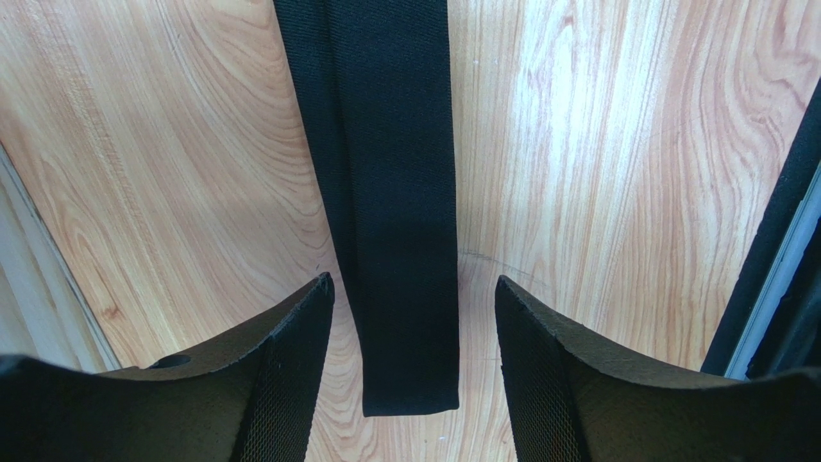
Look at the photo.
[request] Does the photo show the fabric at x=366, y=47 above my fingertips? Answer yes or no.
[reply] Yes.
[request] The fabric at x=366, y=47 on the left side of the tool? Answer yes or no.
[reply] yes
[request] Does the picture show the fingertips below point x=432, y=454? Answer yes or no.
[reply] No.
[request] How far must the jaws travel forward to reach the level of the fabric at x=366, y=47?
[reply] Approx. 3.6 cm.
